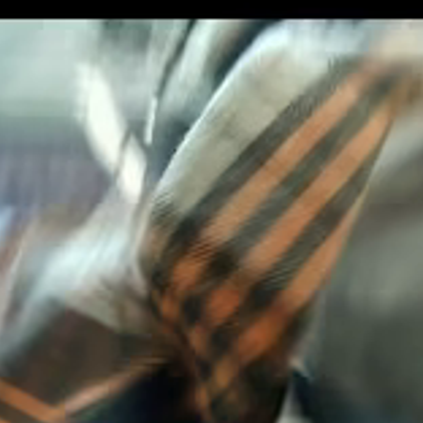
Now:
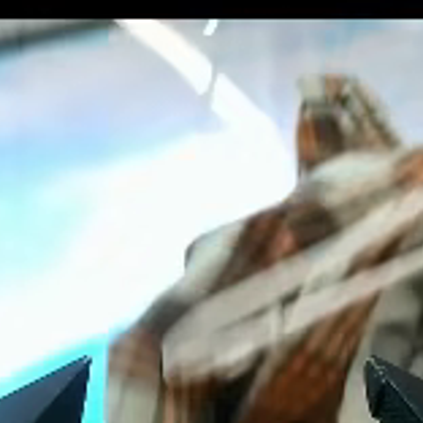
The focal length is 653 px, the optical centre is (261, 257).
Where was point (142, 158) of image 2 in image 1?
out of view
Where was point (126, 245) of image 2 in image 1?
out of view
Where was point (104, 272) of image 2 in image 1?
out of view
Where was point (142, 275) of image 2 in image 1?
out of view
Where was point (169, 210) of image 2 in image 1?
out of view
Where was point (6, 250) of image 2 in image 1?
out of view
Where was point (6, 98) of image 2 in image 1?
out of view
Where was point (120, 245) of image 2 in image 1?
out of view
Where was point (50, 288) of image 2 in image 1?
out of view
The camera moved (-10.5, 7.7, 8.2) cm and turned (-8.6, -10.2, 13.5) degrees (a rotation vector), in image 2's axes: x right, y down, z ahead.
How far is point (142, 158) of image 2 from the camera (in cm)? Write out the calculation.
Same point in image 1: out of view, so can't triangulate
Depth ≈ 61.2 cm
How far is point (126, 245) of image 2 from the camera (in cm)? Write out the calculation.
Same point in image 1: out of view, so can't triangulate
Depth ≈ 55.3 cm
